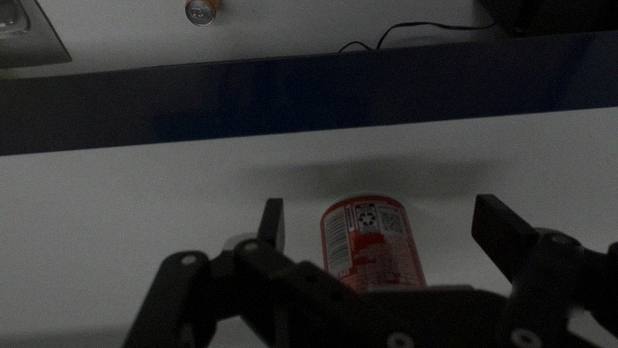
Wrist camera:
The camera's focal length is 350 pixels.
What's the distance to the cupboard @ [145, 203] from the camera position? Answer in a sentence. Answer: That's 21.2 centimeters.
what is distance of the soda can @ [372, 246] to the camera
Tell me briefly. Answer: Close to 19.0 centimeters.
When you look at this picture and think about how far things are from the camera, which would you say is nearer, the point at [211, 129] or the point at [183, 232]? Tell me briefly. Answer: the point at [211, 129]
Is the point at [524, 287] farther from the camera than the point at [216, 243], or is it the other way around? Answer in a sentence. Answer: The point at [216, 243] is further away.
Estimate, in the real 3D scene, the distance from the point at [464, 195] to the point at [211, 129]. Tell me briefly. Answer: Just about 15.8 centimeters.
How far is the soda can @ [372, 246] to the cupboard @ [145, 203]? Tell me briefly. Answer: Looks like 13.6 centimeters.
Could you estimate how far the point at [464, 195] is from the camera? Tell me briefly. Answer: 22.3 centimeters from the camera.
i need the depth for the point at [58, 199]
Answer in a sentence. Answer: It's 20.4 centimeters away.
